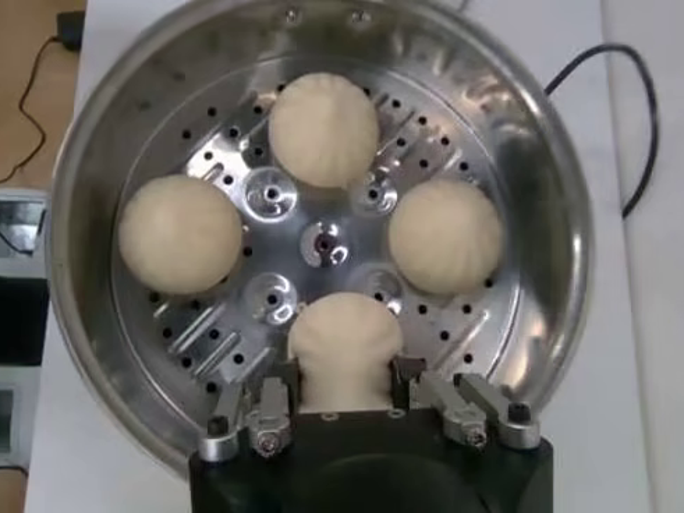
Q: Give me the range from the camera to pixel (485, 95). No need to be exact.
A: 31 cm
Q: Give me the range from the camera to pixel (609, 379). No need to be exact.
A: 49 cm
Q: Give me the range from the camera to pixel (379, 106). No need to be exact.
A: 35 cm
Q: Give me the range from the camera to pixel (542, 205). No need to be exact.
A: 29 cm
